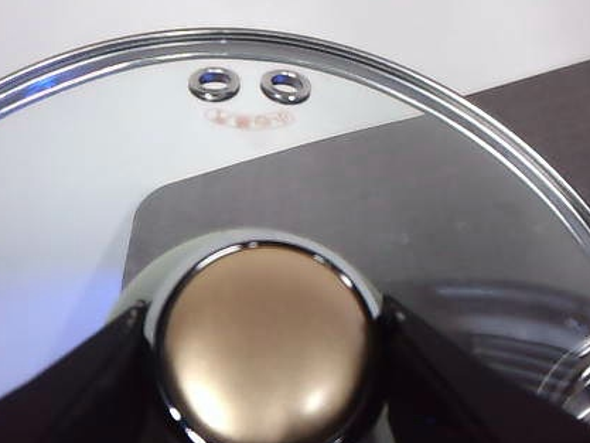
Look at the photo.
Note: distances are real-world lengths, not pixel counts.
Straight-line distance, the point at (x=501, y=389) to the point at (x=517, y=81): 32.3in.
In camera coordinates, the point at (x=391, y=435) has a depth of 4.9in.
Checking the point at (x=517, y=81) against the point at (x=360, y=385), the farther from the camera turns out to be the point at (x=517, y=81).
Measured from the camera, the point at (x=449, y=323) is 8.9in away.
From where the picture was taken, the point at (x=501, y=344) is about 8.8in away.
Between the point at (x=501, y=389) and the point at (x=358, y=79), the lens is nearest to the point at (x=501, y=389).
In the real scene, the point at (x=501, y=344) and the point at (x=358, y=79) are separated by 4.0in, point to point.
